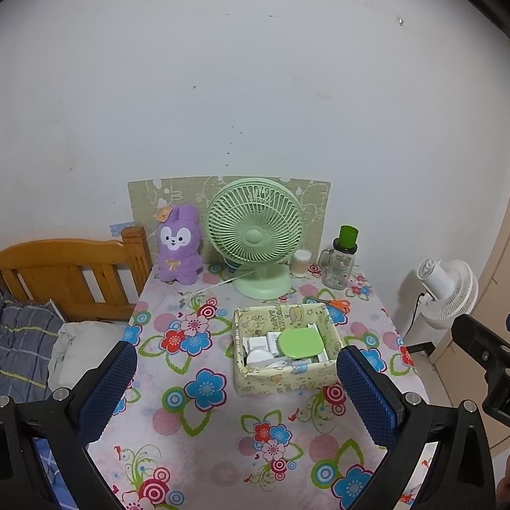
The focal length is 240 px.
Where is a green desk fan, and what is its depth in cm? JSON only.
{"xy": [252, 216], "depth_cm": 46.5}
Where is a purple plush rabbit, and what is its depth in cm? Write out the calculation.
Pixel: (178, 234)
Opposite edges: (178, 206), (179, 283)
Size in pixels = √((179 - 178)² + (283 - 206)²) = 77 px
True size ≈ 22.1 cm
Distance from the camera = focal length × true size / size in pixels = 240 × 22.1 / 77 = 68.9 cm
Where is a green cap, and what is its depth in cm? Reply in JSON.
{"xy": [348, 234], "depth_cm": 58.1}
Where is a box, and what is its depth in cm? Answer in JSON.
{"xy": [255, 321], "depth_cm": 50.0}
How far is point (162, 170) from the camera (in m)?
0.606
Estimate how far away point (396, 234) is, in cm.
72.2
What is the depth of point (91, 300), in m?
0.862
